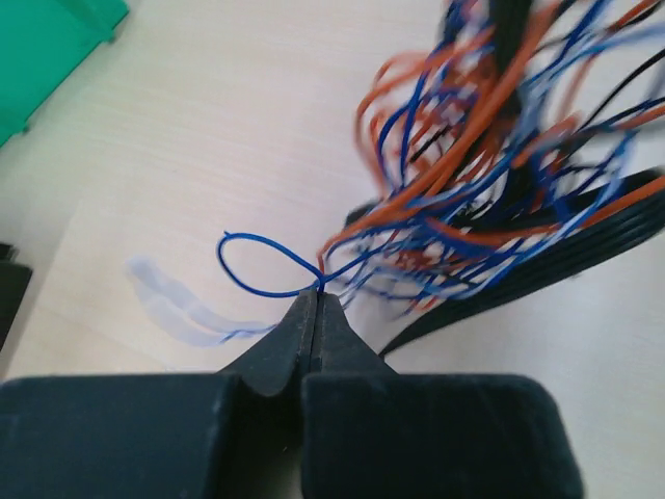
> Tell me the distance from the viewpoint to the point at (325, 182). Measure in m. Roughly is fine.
0.23 m
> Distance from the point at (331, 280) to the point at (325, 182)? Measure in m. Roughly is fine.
0.06 m
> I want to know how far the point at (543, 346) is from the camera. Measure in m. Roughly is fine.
0.19 m
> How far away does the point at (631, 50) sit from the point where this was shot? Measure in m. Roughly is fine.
0.21 m
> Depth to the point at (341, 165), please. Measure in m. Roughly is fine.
0.23 m
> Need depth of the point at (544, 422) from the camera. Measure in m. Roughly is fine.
0.03 m
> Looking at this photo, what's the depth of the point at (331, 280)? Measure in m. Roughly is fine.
0.21 m
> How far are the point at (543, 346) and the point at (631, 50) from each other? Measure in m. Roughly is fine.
0.16 m
